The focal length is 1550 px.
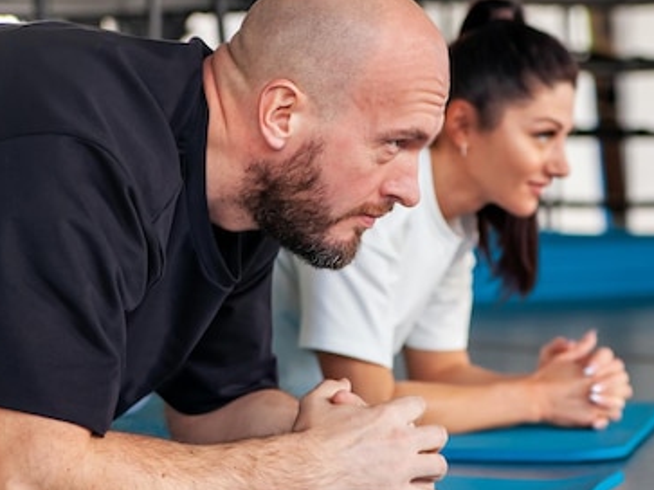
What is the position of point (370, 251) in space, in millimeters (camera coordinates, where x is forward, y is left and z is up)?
(2448, -68, -10)

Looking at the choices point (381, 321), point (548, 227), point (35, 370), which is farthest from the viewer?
point (548, 227)

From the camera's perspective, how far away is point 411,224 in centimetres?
261

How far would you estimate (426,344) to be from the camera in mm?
2942

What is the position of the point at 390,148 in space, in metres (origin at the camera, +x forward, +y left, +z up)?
(1.77, -0.07, 0.11)

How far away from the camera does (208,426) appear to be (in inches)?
85.1

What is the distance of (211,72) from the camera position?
1.80 metres

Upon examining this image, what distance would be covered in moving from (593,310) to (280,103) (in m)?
4.09

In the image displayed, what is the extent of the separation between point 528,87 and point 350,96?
997mm

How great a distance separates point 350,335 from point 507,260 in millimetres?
542

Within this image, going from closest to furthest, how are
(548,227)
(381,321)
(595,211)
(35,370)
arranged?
(35,370) < (381,321) < (548,227) < (595,211)

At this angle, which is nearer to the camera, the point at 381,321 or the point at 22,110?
the point at 22,110

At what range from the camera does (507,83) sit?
2676 millimetres

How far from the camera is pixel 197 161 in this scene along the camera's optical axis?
1.76 m

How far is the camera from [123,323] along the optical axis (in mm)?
1656

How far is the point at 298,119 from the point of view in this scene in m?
1.74

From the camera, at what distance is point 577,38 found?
9.28m

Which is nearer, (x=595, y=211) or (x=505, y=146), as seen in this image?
(x=505, y=146)

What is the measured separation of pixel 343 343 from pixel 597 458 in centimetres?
53

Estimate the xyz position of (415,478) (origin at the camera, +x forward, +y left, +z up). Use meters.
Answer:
(1.88, -0.11, -0.28)

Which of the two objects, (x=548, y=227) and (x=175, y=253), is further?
(x=548, y=227)

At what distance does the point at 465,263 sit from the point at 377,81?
1.18 meters

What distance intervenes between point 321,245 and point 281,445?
235 mm
